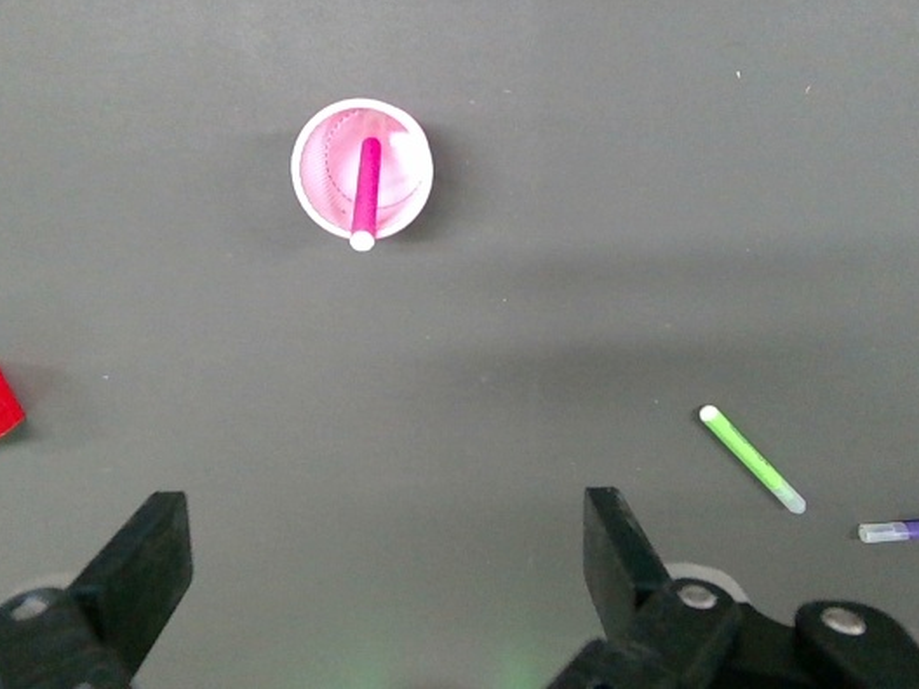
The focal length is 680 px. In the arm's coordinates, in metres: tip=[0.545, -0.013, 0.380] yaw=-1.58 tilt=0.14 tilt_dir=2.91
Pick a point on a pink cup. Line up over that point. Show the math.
Pink cup: pixel (322, 193)
Spot straight below the gripper: (433, 247)
Gap right in the picture ≈ -0.076 m
Gap up in the picture ≈ 0.050 m
Picture right, in the arm's axes = (cos(yaw), sin(yaw)) = (cos(-1.58), sin(-1.58)) = (-0.009, -1.000)
Picture up, in the arm's axes = (-sin(yaw), cos(yaw)) = (1.000, -0.009)
Move = gap right × picture right + gap up × picture up = -0.076 × (-0.009, -1.000) + 0.050 × (1.000, -0.009) = (0.051, 0.076) m
New position = tip + move = (0.545, -0.013) + (0.051, 0.076) = (0.596, 0.063) m
Distance to move = √(0.051² + 0.076²) = 0.092 m
Lined up before the move (within 0.02 m)? 0.092 ≥ 0.02, so no
